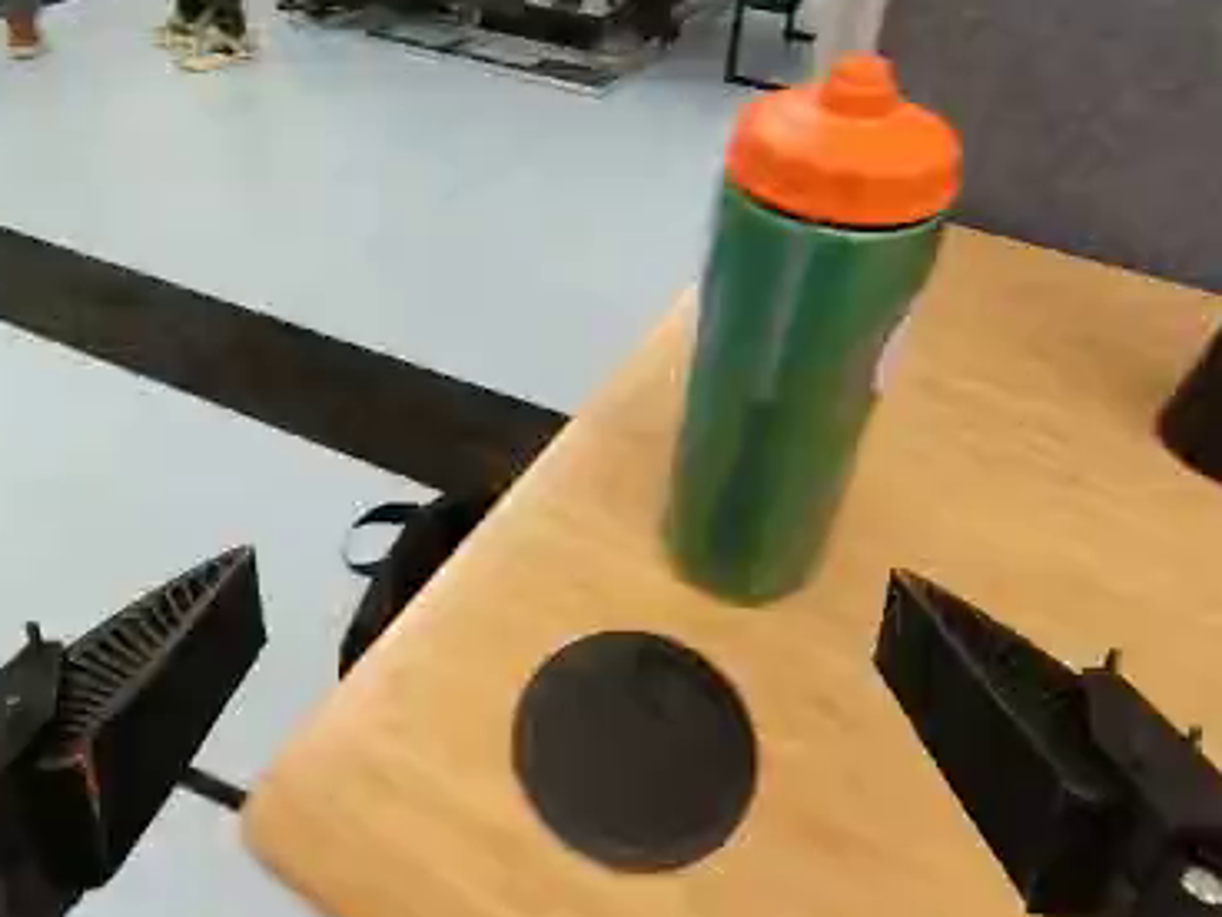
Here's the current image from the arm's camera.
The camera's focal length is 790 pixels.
the green bottle breadth	0.06 meters.
the flat black disc grip opening	0.09 meters.
farther item, the wooden table vs the green bottle	The wooden table.
